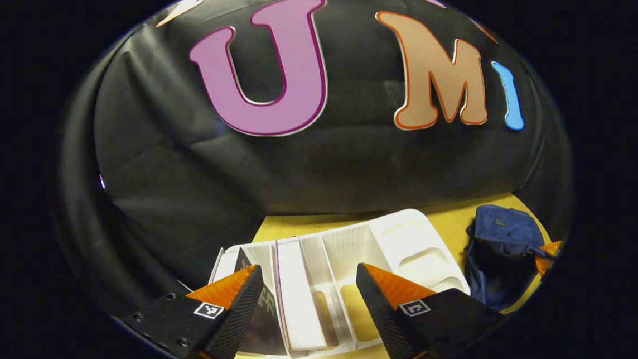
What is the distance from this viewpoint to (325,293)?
304 mm

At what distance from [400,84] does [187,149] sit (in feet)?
1.624

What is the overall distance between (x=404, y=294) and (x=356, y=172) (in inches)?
13.08

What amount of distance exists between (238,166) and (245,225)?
0.240m

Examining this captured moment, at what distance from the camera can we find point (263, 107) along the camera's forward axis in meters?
0.300

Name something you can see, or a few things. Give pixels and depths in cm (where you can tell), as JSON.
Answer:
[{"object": "white-edged book", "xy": [295, 296], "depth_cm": 12.8}, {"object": "blue schoolbag", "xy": [501, 245]}, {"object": "dark book", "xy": [262, 312]}, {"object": "white bookshelf", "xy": [399, 245], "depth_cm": 23.2}]

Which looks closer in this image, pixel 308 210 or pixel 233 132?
pixel 233 132

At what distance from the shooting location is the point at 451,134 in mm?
336

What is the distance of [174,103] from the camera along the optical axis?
27.6 centimetres

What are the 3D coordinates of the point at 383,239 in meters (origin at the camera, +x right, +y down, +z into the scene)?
(0.102, 0.104, 0.249)

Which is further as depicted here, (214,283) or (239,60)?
(239,60)

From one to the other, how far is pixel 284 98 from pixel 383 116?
0.630 feet

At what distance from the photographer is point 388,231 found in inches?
10.22

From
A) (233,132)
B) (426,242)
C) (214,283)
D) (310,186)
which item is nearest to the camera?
(214,283)

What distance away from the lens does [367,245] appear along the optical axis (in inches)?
12.06

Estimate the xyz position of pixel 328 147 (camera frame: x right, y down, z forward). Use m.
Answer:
(0.019, -0.073, 0.356)

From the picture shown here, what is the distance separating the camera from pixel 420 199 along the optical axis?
18.38 inches

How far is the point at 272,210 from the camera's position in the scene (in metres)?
0.502
